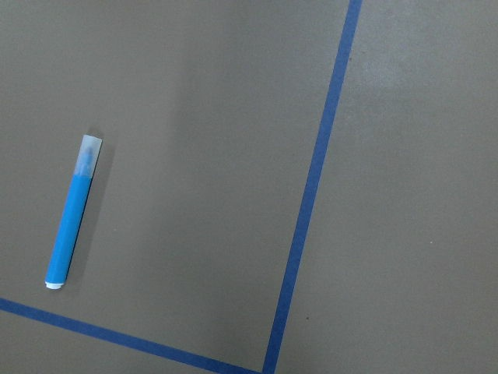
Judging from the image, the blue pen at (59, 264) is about 13.2 cm long.
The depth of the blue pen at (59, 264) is 30.2 cm.
